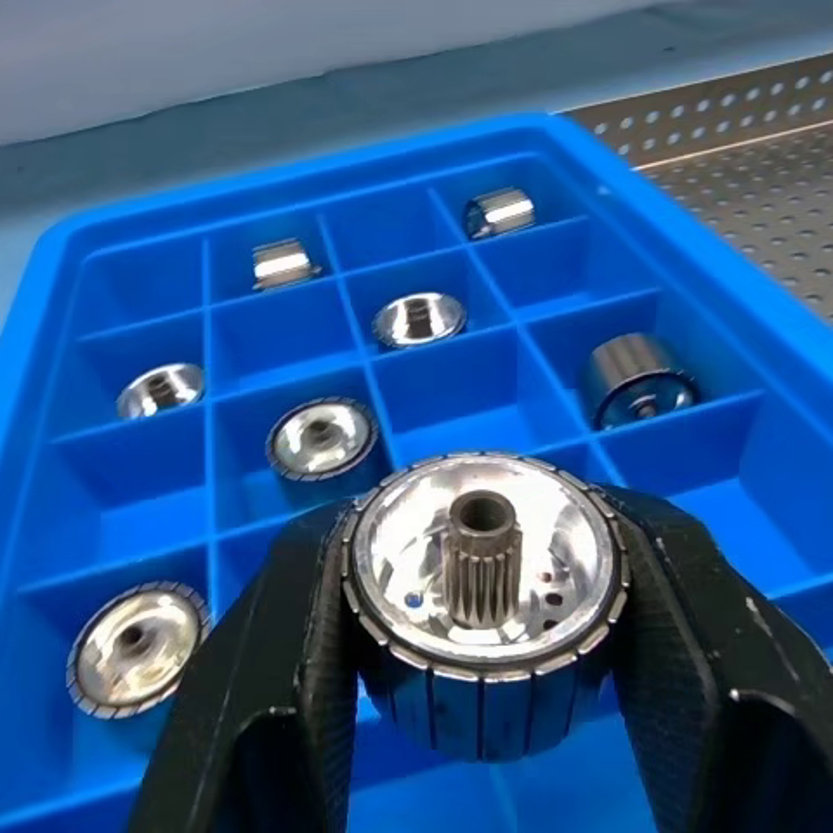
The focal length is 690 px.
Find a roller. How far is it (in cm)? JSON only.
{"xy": [479, 601], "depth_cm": 7.9}
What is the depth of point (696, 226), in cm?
22.1
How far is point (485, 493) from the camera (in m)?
0.083
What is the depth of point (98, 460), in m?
0.210
